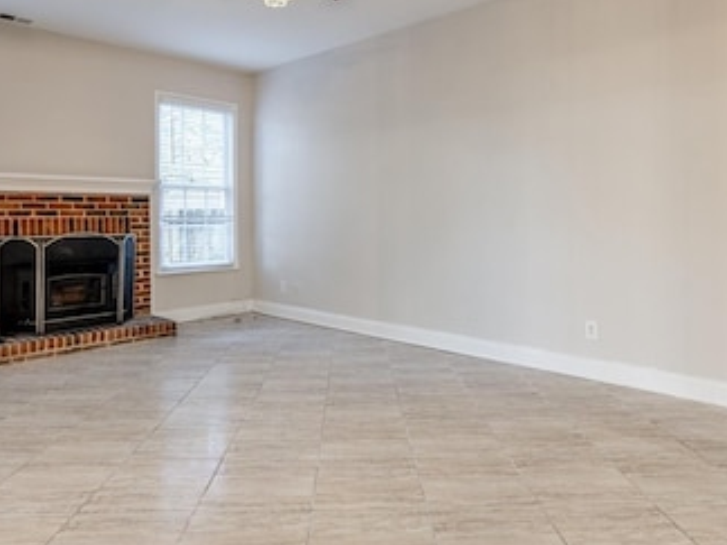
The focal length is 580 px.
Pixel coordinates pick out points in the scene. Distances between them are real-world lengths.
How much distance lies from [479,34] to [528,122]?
87 centimetres

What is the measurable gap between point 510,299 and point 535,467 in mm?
1970

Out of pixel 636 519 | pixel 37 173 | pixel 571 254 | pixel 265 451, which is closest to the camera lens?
pixel 636 519

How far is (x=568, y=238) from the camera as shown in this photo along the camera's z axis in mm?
4190

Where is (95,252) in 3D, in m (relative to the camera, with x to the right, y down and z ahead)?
(-2.53, -0.22, 5.54)

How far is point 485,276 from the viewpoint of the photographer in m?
4.74

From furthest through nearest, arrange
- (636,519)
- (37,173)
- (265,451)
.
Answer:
(37,173) > (265,451) > (636,519)

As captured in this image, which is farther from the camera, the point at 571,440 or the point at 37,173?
the point at 37,173

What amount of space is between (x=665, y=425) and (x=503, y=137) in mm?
2317

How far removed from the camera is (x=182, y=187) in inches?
249

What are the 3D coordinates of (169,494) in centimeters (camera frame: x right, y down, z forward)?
(-82, 92, 257)

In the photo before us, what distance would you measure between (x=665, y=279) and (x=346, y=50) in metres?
3.60

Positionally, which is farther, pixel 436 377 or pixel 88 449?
pixel 436 377

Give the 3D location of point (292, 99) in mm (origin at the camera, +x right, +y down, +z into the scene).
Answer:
(-767, -1912, 6235)

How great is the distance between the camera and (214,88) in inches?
252

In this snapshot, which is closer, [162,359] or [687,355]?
[687,355]

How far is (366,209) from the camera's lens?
5.63m

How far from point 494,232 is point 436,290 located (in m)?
0.79

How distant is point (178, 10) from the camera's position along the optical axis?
4.58 metres

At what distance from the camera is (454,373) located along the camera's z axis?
4.38m

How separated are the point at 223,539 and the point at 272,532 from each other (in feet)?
0.58

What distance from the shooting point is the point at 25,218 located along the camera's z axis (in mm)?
5119

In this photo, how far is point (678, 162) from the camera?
362cm
